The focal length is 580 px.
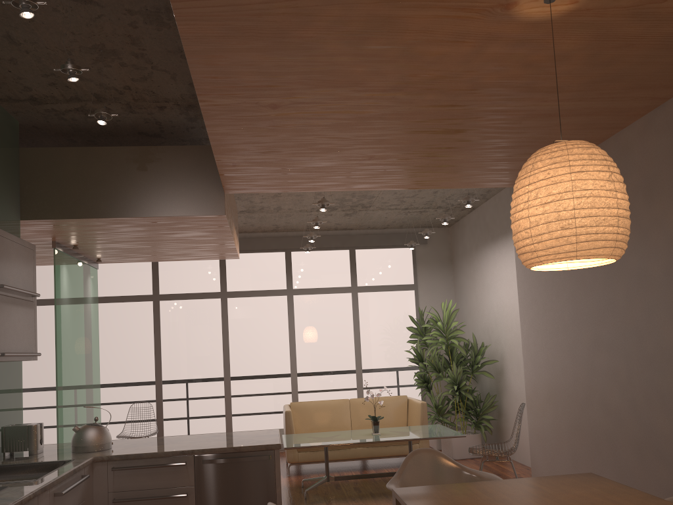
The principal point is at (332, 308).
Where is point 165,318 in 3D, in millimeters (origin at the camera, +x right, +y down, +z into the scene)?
(-2534, 148, 8838)

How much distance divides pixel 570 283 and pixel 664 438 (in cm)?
137

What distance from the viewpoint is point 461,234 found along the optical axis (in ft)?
29.2

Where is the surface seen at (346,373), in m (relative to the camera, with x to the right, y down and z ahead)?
(0.21, 1.00, 9.07)

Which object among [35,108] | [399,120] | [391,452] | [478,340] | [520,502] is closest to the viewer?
[520,502]

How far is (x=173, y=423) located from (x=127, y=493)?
16.9ft

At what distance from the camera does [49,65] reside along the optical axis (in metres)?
3.70

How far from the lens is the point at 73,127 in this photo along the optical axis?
4.68m

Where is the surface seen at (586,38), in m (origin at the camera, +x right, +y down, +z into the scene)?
(1.11, -1.18, 2.54)

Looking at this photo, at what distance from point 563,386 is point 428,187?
1.92 metres

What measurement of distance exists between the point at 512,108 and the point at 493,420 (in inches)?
216

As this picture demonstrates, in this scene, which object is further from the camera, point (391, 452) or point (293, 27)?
point (391, 452)

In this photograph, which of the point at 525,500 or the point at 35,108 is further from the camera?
the point at 35,108

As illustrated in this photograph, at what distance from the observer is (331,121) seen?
3.31 m

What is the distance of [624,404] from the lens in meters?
3.79

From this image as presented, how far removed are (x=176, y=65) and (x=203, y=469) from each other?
8.66ft

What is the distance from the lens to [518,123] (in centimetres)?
349

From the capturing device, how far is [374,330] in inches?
361

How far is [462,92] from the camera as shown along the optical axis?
3.01m

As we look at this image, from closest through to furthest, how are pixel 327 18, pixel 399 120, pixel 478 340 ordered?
1. pixel 327 18
2. pixel 399 120
3. pixel 478 340

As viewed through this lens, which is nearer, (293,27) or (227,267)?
(293,27)

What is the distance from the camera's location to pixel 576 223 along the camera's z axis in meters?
1.97

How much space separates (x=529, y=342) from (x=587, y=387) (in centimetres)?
97
